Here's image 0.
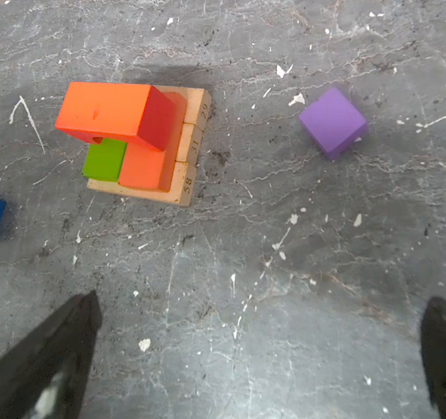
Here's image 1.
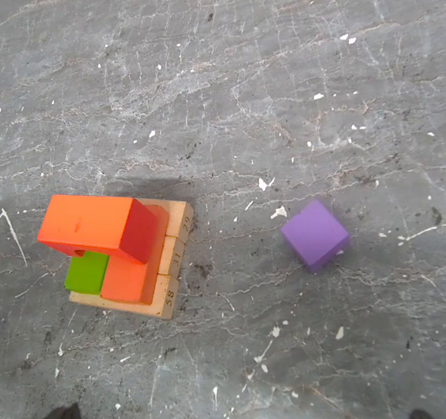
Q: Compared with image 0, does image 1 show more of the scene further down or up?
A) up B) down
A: A
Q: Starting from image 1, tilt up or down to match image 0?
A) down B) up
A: A
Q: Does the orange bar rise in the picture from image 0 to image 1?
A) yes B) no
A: B
